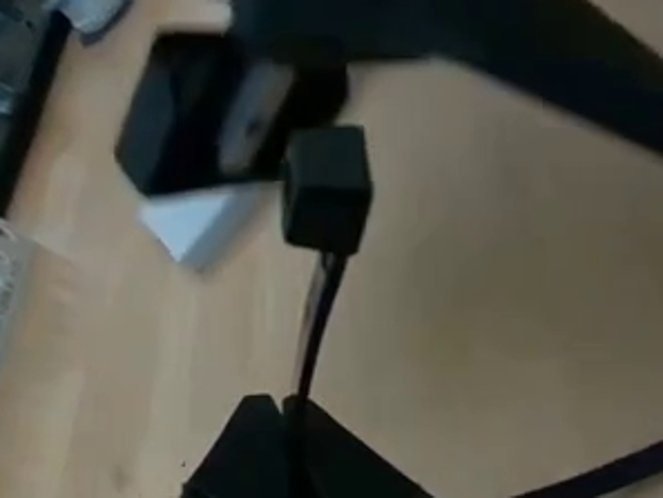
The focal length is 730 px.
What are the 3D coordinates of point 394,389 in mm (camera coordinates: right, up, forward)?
(14, -33, 173)

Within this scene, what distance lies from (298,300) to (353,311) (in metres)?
0.023

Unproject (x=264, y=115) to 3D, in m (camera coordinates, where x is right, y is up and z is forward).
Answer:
(-0.016, 0.032, 0.175)

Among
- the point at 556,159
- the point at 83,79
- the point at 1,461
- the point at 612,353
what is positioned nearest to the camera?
the point at 612,353

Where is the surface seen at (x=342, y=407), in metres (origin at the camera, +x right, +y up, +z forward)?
(0.002, -0.039, 0.179)

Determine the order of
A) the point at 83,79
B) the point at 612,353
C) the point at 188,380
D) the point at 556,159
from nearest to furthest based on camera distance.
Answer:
1. the point at 612,353
2. the point at 556,159
3. the point at 188,380
4. the point at 83,79

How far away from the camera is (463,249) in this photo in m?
0.184

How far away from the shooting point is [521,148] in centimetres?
19.0

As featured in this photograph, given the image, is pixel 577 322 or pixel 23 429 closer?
pixel 577 322

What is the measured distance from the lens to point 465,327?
17.0cm

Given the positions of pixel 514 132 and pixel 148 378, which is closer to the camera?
pixel 514 132

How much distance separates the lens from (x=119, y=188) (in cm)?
33.1

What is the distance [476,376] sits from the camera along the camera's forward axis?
0.530 ft

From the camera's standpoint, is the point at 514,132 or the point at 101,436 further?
the point at 101,436

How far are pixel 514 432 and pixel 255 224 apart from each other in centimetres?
12.3

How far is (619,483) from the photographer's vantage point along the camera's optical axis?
0.132 meters

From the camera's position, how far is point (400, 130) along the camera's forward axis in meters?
0.223

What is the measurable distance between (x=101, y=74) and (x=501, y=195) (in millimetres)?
323

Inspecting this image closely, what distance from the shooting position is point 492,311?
168 mm

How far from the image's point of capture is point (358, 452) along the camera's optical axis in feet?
0.279

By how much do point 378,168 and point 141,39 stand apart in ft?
0.844

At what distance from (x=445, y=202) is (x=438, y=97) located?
0.040m

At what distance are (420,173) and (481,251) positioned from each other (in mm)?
37
